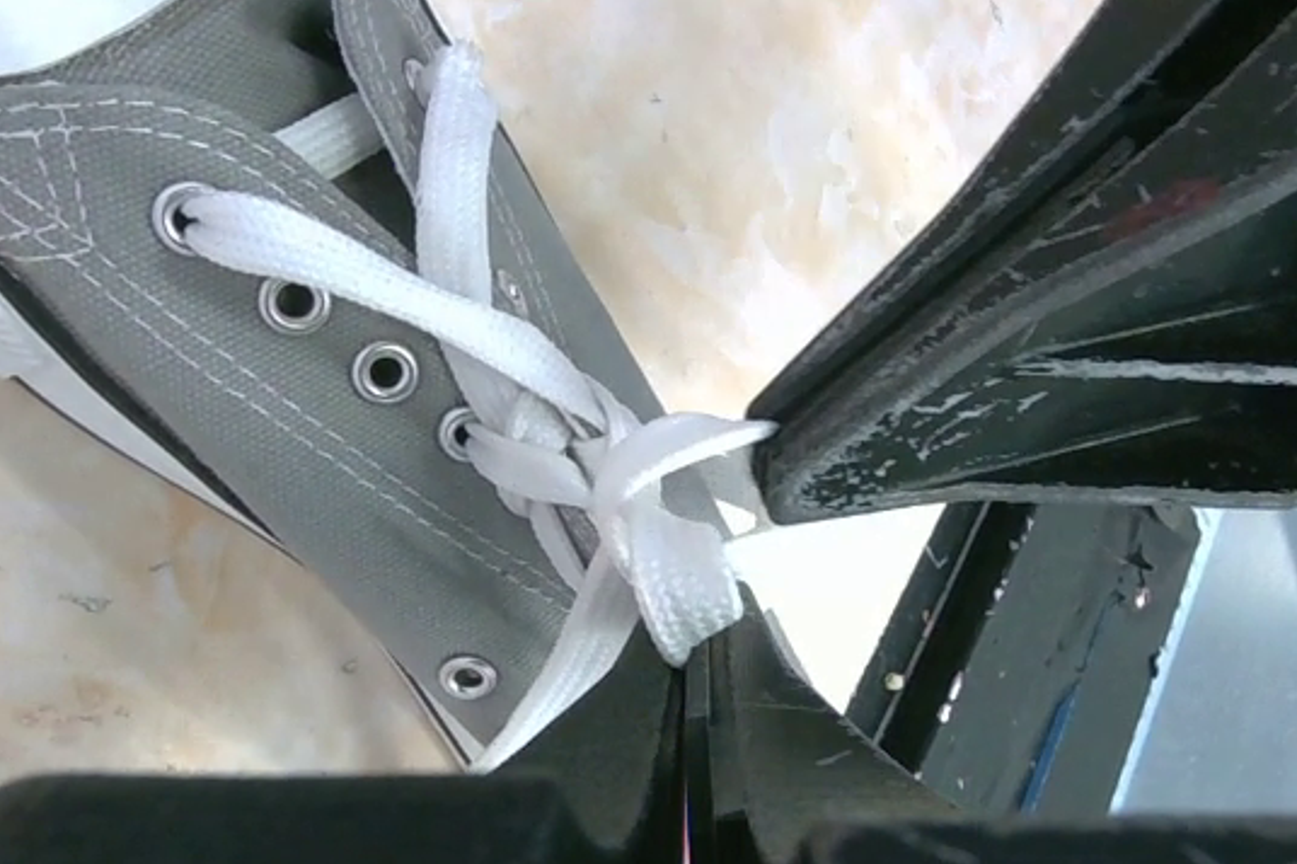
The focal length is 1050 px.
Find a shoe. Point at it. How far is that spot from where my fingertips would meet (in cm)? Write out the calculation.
Where the fingertips would meet: at (704, 608), depth: about 14.9 cm
Shoe: at (148, 144), depth: about 12.7 cm
Ahead = object depth - fingertip depth = 12.7 - 14.9 = -2.2 cm
Right of the fingertips: about -6.8 cm
Down from the fingertips: about -6.0 cm
Total distance = sqrt(ahead^2 + right^2 + down^2) = sqrt((-2.2)^2 + (-6.8)^2 + (-6.0)^2) = 9.3 cm
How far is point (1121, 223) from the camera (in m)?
0.115
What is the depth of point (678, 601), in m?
0.122
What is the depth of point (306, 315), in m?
0.145
